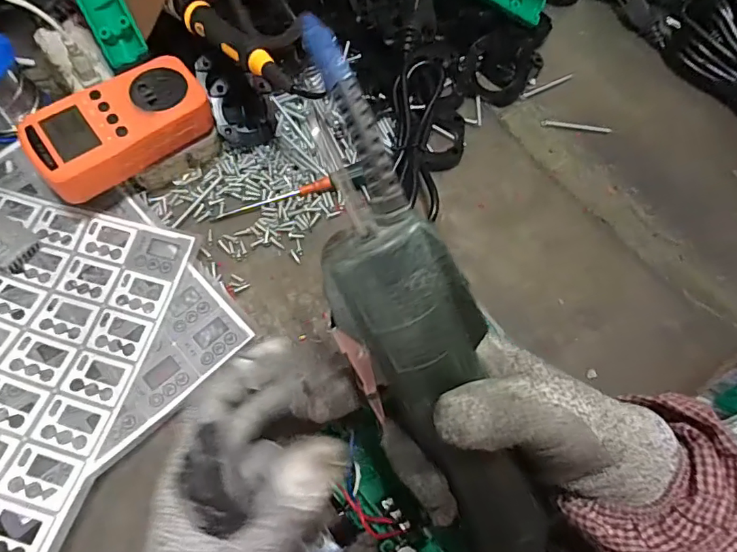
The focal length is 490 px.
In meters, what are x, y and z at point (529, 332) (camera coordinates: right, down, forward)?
(0.121, 0.042, 0.377)

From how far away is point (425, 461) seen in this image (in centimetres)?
22.1

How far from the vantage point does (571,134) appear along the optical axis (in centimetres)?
45.3

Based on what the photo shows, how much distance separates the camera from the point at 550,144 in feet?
1.471

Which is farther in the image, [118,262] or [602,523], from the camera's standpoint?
[118,262]

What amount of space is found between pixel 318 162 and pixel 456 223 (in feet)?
0.413

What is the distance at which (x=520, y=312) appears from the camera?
0.381 metres

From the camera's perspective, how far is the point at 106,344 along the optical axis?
1.071 ft

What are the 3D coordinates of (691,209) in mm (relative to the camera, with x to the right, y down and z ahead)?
(268, -56, 424)

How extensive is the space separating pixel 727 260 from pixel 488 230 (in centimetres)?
19.4

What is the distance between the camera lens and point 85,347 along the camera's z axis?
324mm

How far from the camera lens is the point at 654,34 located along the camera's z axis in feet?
1.673

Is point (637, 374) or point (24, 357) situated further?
point (637, 374)

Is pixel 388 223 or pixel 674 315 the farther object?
pixel 674 315

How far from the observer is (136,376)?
32.1 cm

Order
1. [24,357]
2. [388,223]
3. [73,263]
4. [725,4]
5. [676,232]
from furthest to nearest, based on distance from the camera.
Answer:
[725,4]
[676,232]
[73,263]
[24,357]
[388,223]

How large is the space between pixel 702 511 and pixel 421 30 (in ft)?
1.332

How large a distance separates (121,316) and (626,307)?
0.375 metres

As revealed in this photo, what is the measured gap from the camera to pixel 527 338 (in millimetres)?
376

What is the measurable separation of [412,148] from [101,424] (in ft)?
0.986

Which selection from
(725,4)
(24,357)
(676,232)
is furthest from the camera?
(725,4)

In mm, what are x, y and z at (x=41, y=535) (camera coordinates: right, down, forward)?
(-187, 149, 268)

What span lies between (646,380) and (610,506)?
0.127m
